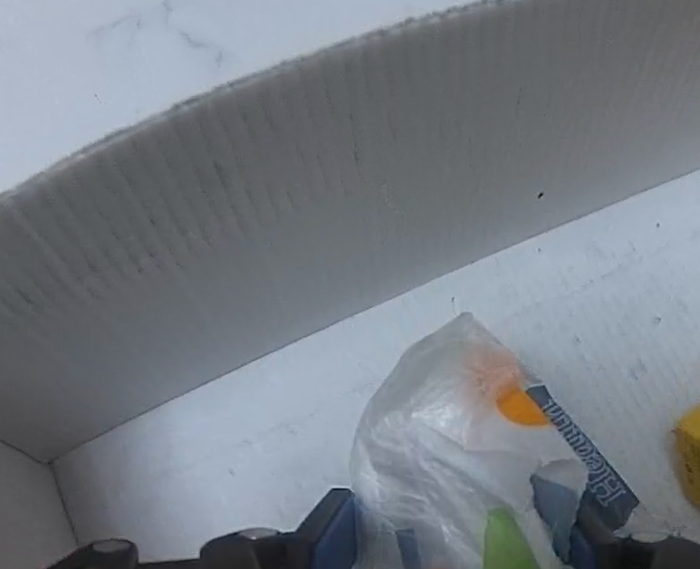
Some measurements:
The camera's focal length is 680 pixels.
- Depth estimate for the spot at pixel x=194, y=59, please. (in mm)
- 272 millimetres
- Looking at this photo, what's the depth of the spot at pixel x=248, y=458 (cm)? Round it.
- 20 centimetres
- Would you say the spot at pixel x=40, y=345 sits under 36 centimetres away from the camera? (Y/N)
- Y
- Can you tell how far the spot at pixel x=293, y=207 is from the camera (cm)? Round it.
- 16 centimetres
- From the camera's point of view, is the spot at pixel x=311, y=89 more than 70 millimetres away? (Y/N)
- Y
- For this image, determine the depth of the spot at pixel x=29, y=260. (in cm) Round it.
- 13 centimetres
